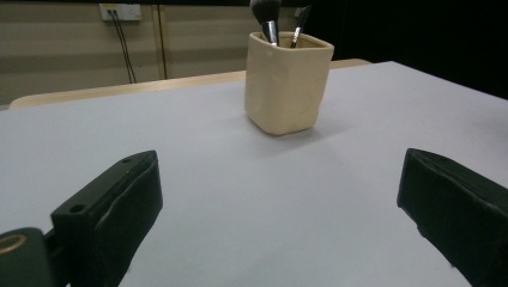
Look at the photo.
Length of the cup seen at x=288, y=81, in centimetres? The true length of the cup seen at x=288, y=81, not its pixel size, is 13.5 cm.
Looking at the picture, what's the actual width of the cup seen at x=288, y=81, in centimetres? Side to side, the width of the cup seen at x=288, y=81 is about 9.6 cm.
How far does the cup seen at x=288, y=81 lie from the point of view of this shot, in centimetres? From the viewpoint of this photo, the cup seen at x=288, y=81 is 28.0 cm away.
